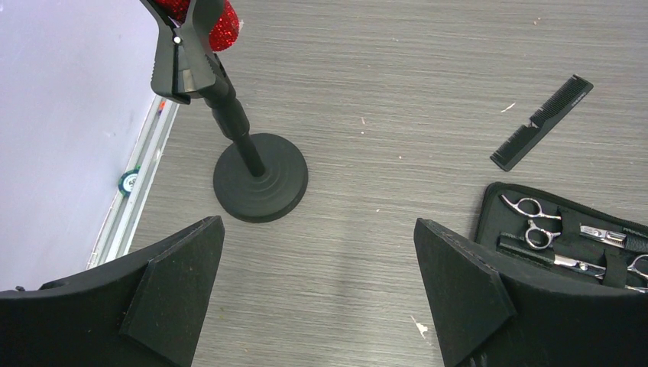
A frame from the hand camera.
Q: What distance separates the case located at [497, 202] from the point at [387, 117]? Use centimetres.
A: Approximately 16.3cm
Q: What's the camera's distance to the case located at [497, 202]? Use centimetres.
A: Approximately 36.5cm
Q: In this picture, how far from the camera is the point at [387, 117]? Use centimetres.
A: Approximately 41.7cm
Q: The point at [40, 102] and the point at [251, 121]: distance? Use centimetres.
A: Approximately 20.9cm
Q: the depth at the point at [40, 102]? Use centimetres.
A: Approximately 31.2cm
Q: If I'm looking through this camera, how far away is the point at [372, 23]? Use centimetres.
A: Approximately 48.0cm
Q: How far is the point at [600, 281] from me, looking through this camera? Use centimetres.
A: Approximately 32.6cm
